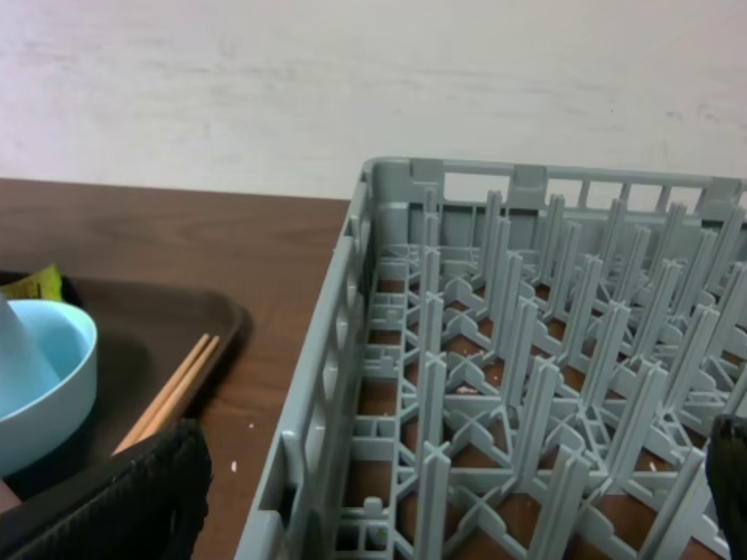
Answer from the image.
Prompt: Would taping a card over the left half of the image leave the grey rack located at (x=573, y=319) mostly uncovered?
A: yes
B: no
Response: A

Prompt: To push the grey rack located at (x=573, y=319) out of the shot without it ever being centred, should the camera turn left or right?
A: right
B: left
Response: B

